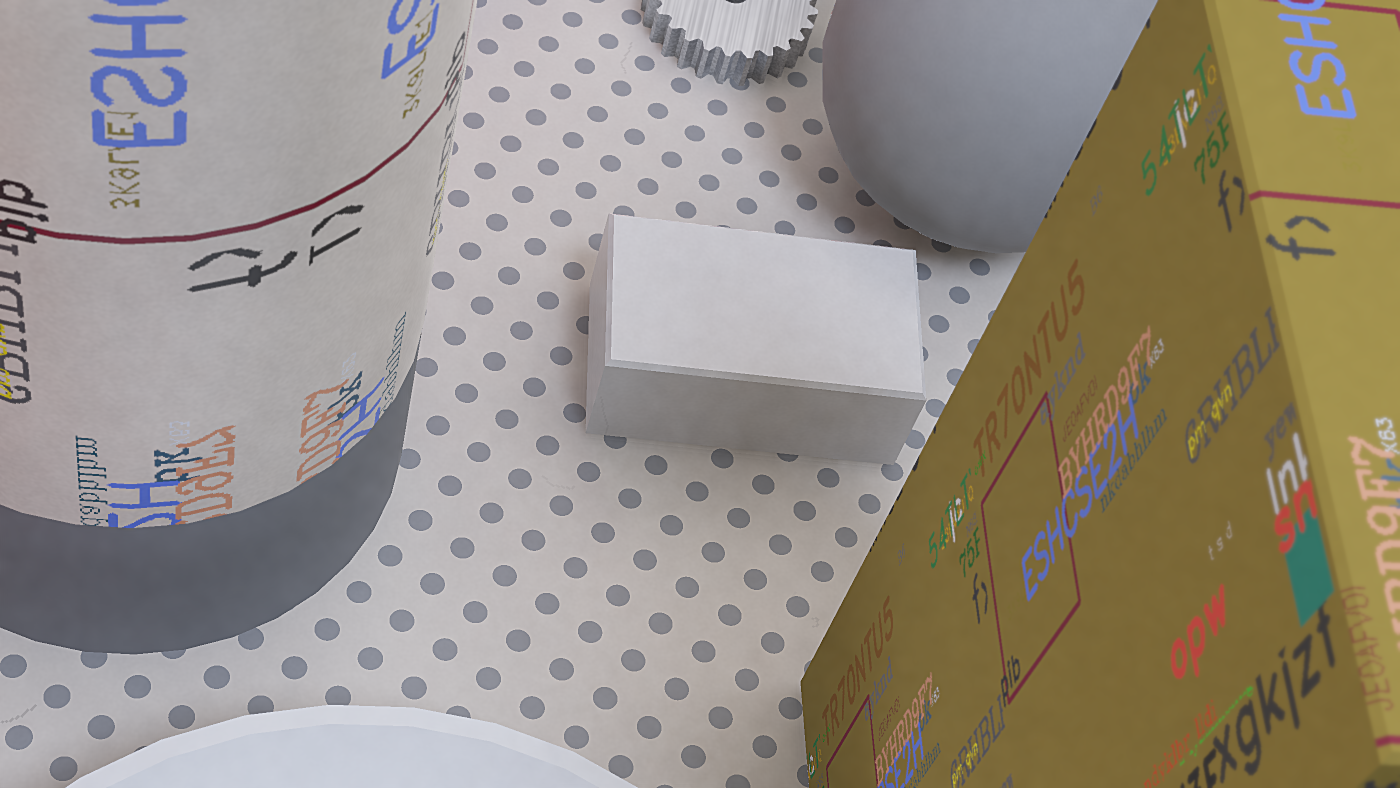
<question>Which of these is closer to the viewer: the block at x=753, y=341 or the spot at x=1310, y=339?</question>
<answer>spot at x=1310, y=339</answer>
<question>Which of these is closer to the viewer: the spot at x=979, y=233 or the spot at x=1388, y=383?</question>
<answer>spot at x=1388, y=383</answer>
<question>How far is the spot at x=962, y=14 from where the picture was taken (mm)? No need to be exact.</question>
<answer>380</answer>
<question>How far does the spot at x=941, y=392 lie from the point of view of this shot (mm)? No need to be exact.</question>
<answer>410</answer>
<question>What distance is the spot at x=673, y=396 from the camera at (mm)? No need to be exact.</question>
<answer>380</answer>
